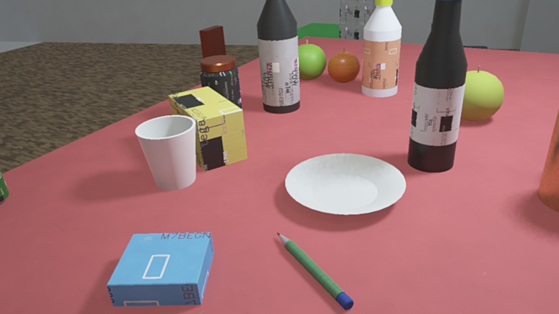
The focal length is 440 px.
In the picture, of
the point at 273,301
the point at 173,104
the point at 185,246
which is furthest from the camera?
the point at 173,104

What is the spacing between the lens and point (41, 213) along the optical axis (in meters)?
0.549

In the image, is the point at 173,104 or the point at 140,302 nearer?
the point at 140,302

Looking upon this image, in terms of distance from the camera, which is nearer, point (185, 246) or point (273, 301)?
point (273, 301)

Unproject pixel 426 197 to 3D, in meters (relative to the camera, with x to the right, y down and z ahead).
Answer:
(0.177, 0.049, 0.530)

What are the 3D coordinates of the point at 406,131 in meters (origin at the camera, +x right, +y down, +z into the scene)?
(0.200, -0.040, 0.699)

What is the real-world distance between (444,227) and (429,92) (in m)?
0.165

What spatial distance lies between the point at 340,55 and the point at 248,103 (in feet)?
0.713

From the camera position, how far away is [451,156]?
1.891 ft

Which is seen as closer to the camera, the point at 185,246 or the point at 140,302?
the point at 140,302

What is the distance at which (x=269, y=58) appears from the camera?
0.754m

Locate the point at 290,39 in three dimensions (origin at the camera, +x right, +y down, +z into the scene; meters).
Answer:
(0.018, -0.198, 0.744)

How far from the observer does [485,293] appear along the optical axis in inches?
15.41

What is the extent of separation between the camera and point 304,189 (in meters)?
0.546

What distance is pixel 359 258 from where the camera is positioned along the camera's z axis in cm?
44.2

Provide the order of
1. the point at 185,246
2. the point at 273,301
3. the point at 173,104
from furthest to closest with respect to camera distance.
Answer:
the point at 173,104
the point at 185,246
the point at 273,301

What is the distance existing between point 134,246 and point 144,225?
0.080 meters

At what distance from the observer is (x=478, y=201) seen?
51.7 cm

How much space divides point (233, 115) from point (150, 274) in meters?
0.273

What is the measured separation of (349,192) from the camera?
1.781 feet

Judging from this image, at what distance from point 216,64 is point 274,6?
0.442ft

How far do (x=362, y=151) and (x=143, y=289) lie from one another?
378mm

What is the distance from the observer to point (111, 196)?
0.576 meters
